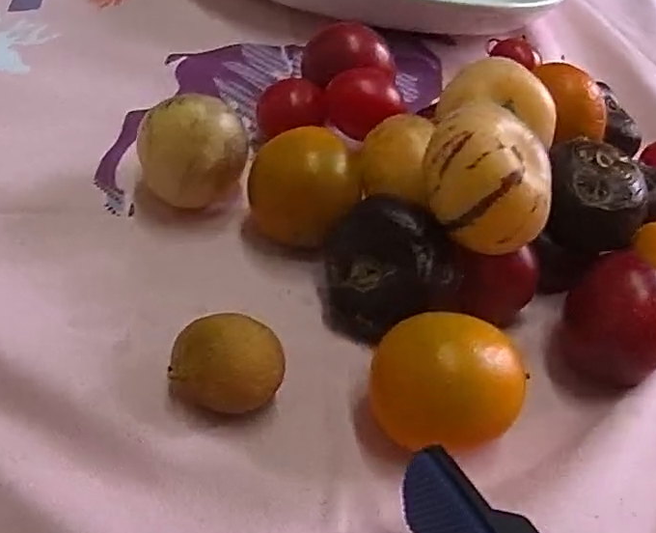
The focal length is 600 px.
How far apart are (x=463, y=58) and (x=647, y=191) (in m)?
0.155

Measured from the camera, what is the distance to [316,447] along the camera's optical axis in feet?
0.487

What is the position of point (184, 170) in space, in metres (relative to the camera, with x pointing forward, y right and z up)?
(0.185, -0.045, 0.031)

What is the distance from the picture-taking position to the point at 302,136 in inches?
7.38

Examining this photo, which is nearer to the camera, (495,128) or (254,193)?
(495,128)

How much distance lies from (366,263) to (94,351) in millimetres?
81

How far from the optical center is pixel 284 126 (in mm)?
222

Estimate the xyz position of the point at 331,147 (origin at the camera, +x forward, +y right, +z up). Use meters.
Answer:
(0.187, 0.002, 0.038)

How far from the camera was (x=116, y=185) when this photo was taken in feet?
0.692

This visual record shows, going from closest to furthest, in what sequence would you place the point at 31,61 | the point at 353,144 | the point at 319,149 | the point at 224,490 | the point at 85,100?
the point at 224,490, the point at 319,149, the point at 353,144, the point at 85,100, the point at 31,61

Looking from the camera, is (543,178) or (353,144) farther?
(353,144)

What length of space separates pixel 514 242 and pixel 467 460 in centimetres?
5.8

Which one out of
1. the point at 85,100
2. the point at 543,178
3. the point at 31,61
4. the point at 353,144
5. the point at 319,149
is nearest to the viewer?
the point at 543,178

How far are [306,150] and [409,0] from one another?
0.139 m

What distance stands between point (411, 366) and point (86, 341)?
0.299 ft

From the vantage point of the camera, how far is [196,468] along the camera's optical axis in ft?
0.454

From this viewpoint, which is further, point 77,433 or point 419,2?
point 419,2

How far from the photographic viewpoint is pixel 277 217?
0.186 meters

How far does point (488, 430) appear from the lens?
0.461ft

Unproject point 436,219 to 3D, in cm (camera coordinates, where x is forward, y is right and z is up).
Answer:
(16.9, 3.2, 1.3)

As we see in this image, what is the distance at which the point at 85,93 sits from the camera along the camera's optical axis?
0.253 meters

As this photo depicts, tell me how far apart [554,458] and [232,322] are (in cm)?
9.5

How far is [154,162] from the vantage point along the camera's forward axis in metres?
0.185
